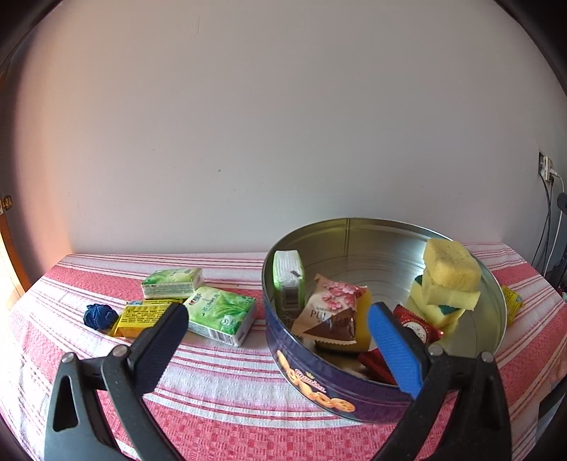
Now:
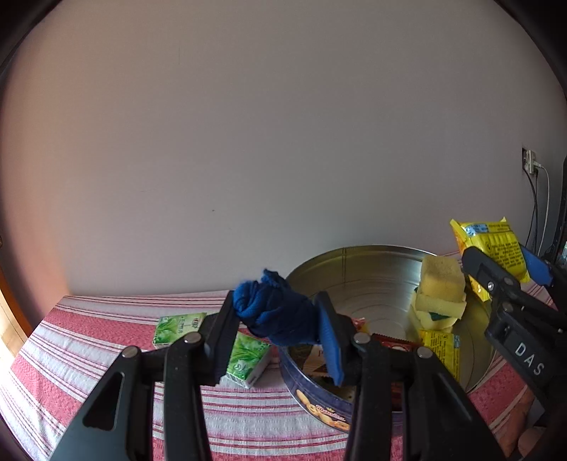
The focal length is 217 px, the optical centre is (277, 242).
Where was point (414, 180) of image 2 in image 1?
[425, 160]
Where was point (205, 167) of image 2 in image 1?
[214, 128]
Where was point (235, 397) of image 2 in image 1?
[213, 355]
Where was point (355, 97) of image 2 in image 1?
[369, 72]
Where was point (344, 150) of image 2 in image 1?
[355, 121]
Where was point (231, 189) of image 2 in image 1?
[238, 150]
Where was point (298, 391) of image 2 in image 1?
[279, 352]
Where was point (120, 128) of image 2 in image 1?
[136, 90]
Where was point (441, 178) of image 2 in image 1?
[453, 163]
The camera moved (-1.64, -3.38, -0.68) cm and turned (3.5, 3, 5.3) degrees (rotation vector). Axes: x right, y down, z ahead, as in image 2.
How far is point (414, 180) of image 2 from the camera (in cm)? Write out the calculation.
Same point in image 1: (425, 160)
Lens distortion: too large to triangulate
Depth by eye ~ 31.7 cm
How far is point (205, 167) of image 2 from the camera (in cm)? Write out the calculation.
Same point in image 1: (214, 128)
Lens distortion: too large to triangulate
Depth by eye ~ 29.3 cm
